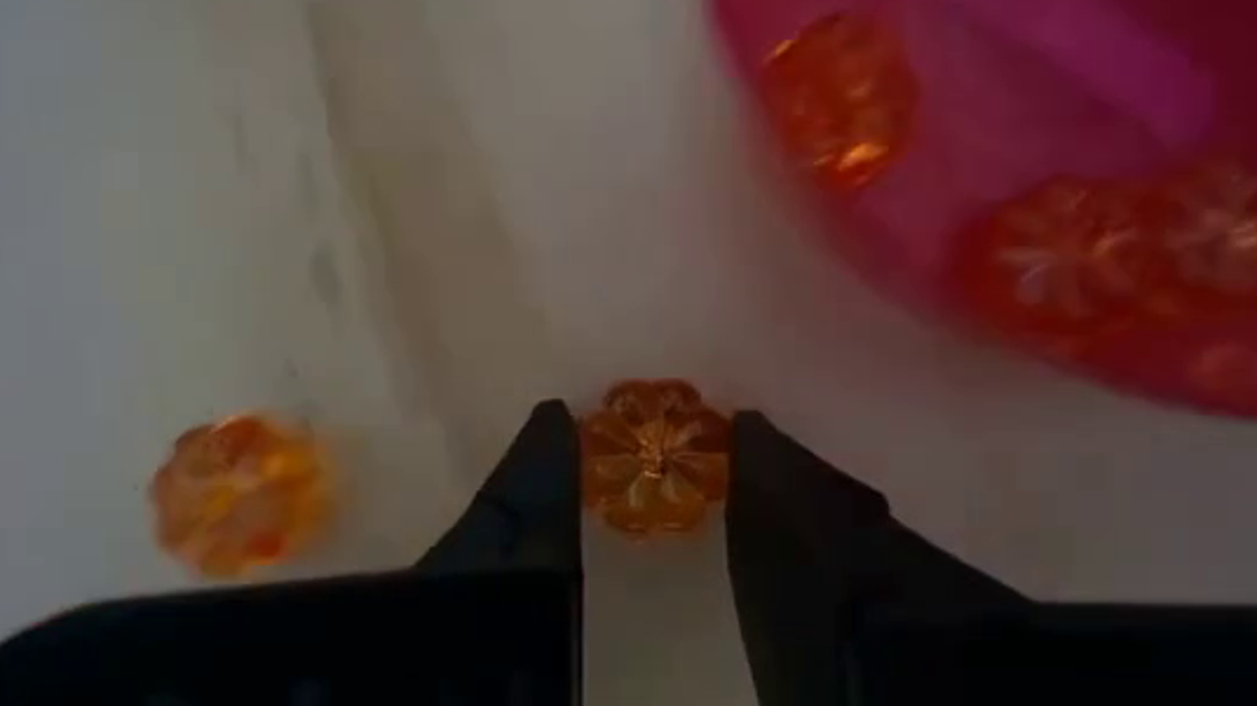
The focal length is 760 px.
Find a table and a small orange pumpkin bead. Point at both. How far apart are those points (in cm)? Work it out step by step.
Table: pixel (87, 170), depth ≈ 12.5 cm
Small orange pumpkin bead: pixel (653, 456), depth ≈ 10.8 cm
Difference in the image plane ≈ 10.3 cm
Depth difference = 12.5 - 10.8 = 1.7 cm
Total distance = √(difference in the image plane² + depth difference²) = √(10.3² + 1.7²) = 10.4 cm
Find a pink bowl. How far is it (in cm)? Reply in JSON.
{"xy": [1094, 336], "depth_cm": 11.0}
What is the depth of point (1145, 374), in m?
0.11
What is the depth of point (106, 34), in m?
0.13
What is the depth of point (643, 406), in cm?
11.1
